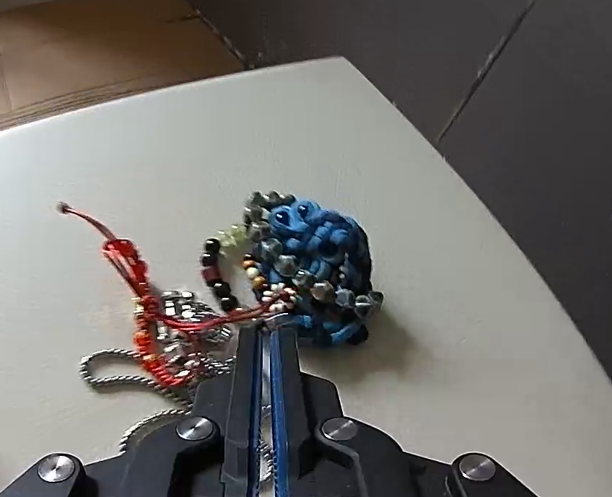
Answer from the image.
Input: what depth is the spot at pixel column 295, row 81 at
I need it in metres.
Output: Its depth is about 0.285 m.
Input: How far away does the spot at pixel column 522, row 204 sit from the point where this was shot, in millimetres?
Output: I'd say 600 mm.
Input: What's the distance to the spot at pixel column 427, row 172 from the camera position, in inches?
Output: Maybe 10.8 in.
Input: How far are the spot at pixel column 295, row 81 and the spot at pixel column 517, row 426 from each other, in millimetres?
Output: ~250 mm
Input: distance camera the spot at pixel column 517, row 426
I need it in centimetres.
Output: Maybe 19.8 cm.
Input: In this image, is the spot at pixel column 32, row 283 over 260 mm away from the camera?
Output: No.
